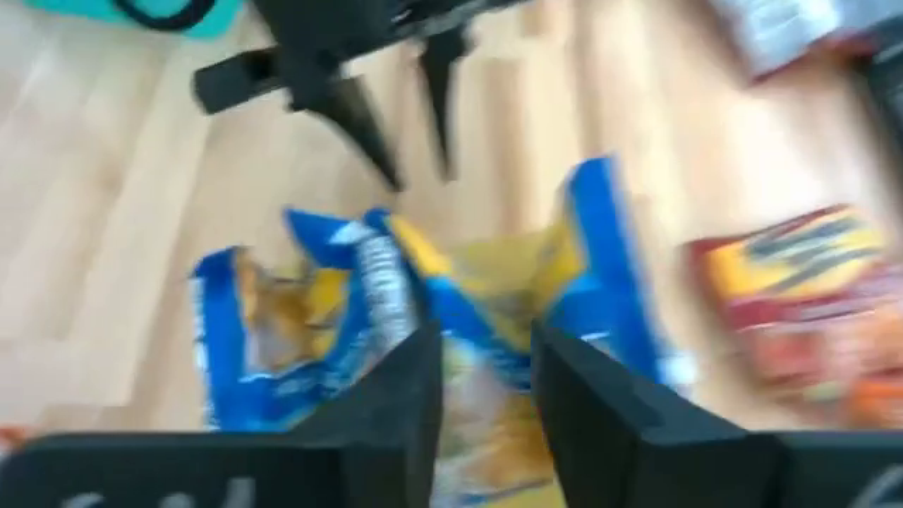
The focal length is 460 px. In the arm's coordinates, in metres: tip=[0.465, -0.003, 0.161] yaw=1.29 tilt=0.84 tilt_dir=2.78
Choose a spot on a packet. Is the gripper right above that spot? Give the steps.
Packet: at (800, 280)
Where the gripper would land: (440, 427)
Error right in the image: about 0.227 m
Error up in the image: about 0.087 m
Image right, in the arm's axes = (cos(yaw), sin(yaw)) = (cos(1.29), sin(1.29)) = (0.277, 0.961)
Image up, in the arm's axes = (-sin(yaw), cos(yaw)) = (-0.961, 0.277)
Move = error right * image right + error up * image up = 0.227 * (0.277, 0.961) + 0.087 * (-0.961, 0.277) = (-0.021, 0.242) m
Goal = tip + move = (0.465, -0.003) + (-0.021, 0.242) = (0.444, 0.239) m
Distance to move = sqrt((-0.021)^2 + 0.242^2) = 0.243 m
Lined up (within 0.02 m)? 0.243 >= 0.02, so no
